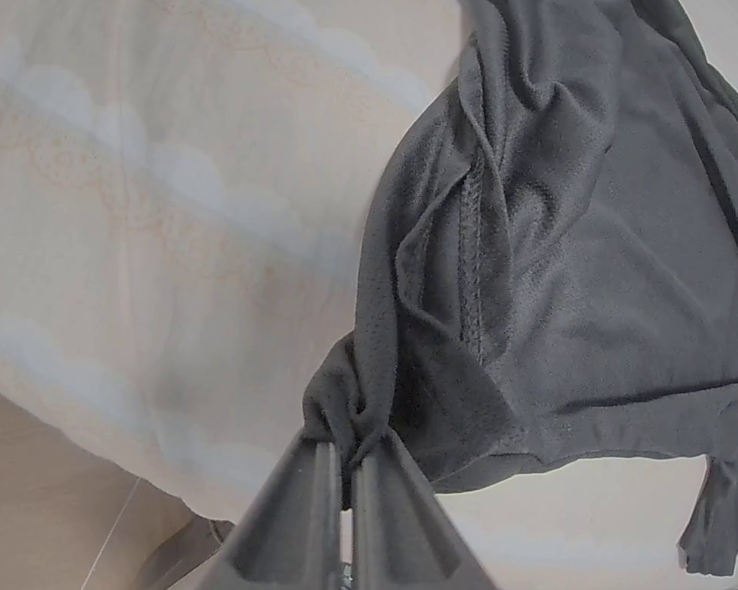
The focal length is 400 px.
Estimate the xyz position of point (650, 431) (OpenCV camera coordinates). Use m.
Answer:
(0.145, 0.075, 0.182)

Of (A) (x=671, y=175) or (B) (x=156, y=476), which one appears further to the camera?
(A) (x=671, y=175)

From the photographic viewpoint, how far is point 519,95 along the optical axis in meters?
0.148

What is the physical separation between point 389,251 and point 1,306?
122mm

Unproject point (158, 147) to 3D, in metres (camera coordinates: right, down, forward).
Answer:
(-0.066, -0.044, 0.107)

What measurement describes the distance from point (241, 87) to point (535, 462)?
18.1 centimetres

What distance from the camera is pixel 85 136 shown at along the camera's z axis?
0.322ft

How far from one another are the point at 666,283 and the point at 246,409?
0.710 ft

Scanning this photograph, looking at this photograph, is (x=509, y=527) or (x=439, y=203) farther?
(x=509, y=527)

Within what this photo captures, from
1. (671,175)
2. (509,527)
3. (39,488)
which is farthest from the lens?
(39,488)

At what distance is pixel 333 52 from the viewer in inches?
5.21

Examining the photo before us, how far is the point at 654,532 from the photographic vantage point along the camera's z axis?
20.0cm

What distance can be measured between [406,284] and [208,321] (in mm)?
62

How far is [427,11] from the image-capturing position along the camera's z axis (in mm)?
150

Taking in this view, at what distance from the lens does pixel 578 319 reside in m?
0.165

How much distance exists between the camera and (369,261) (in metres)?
0.126

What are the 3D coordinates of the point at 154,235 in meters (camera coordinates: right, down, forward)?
(-0.064, -0.016, 0.108)

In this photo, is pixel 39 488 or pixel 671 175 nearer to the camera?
pixel 671 175

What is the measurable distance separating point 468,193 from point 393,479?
9.9cm

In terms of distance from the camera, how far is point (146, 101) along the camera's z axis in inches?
4.16

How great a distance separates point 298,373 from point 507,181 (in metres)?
0.103

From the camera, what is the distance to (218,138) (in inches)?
4.55

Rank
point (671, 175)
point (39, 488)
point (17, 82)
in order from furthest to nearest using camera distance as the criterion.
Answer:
point (39, 488), point (671, 175), point (17, 82)
